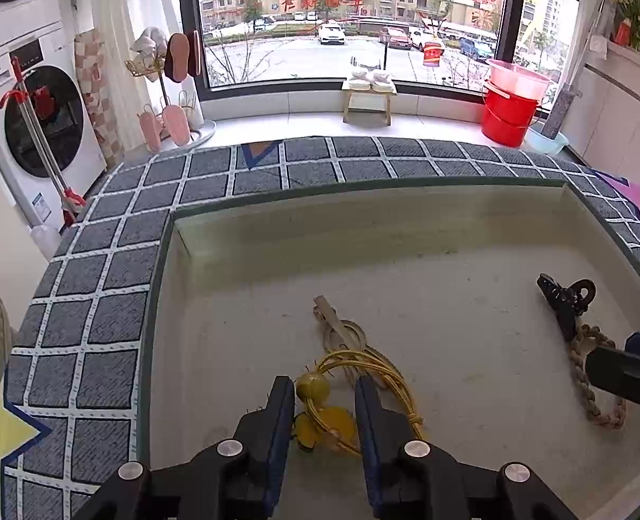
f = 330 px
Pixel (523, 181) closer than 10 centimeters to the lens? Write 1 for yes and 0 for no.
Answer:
0
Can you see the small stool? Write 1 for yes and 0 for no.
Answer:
1
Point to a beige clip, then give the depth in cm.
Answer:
(330, 313), 15.8 centimeters
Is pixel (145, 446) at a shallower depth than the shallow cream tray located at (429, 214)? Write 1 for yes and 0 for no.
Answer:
1
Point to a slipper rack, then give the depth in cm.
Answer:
(167, 97), 140.2 centimeters
